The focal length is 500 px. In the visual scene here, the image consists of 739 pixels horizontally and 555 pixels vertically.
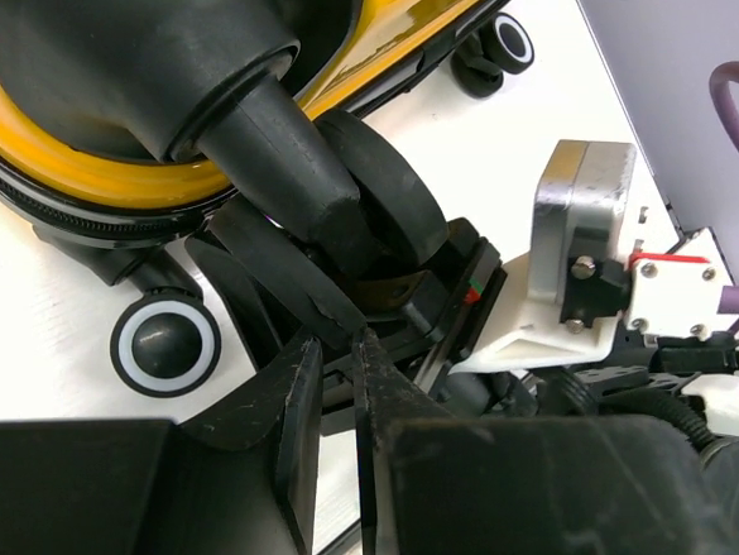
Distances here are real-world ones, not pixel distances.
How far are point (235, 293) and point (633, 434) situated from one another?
0.649 feet

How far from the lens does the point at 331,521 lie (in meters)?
0.33

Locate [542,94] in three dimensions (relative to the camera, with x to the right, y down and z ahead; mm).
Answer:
(181, -192, 521)

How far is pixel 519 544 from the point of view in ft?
0.10

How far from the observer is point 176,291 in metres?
0.28

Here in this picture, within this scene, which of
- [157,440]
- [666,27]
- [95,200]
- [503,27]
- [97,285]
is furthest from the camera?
[666,27]

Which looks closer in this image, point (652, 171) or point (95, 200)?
point (95, 200)

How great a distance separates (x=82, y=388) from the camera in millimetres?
266

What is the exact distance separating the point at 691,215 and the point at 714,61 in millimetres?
182

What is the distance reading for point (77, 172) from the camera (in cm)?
16.9

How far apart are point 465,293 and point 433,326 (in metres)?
0.02

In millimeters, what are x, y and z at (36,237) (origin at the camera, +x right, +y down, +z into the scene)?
(-184, -22, 267)

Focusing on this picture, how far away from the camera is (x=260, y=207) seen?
0.15 metres

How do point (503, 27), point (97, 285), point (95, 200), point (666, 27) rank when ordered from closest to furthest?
point (95, 200)
point (97, 285)
point (503, 27)
point (666, 27)

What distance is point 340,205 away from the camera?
142 millimetres

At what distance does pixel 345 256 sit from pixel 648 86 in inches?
23.93

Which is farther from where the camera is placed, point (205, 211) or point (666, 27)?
point (666, 27)

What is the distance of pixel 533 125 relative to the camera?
1.654 ft

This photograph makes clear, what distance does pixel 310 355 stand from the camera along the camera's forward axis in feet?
0.40

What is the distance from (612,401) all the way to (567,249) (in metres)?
0.12

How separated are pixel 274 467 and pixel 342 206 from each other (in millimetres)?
85

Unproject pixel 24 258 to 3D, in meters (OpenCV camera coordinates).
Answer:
(-0.187, -0.010, 0.262)

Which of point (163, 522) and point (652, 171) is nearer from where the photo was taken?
point (163, 522)
